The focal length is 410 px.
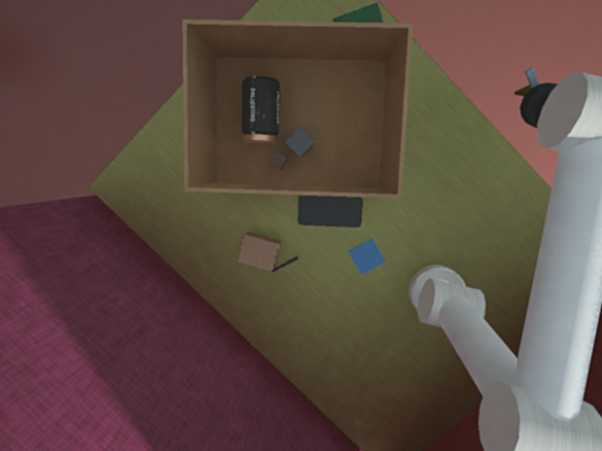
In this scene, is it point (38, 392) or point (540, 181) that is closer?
point (38, 392)

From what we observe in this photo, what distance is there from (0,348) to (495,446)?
661 millimetres

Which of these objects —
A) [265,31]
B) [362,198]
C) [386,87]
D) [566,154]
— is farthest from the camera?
[362,198]

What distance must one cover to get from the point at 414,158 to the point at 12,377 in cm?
84.4

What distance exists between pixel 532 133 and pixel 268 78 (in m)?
1.405

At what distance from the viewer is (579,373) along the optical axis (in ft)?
1.579

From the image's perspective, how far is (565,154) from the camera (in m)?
0.523

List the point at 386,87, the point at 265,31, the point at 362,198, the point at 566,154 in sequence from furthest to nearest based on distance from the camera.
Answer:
the point at 362,198
the point at 386,87
the point at 265,31
the point at 566,154

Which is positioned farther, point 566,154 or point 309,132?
point 309,132

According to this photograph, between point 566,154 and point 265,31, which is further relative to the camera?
point 265,31

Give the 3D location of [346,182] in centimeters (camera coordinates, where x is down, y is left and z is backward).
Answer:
(-10.2, -10.7, -95.5)

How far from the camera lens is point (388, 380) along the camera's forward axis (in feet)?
3.363

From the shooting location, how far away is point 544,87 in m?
0.647

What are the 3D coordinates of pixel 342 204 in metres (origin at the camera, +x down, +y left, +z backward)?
(-0.049, -0.098, -0.957)

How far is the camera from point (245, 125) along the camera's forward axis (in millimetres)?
874

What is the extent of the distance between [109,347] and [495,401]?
24.19 inches

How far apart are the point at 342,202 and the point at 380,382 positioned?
469mm

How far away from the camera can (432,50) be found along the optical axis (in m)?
1.728

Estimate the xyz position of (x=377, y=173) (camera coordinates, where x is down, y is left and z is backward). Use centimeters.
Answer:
(-12.2, -17.9, -95.0)

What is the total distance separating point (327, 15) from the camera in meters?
0.907

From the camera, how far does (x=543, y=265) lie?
518 millimetres

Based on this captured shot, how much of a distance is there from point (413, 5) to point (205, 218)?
4.448 feet

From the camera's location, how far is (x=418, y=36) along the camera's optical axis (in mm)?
1722
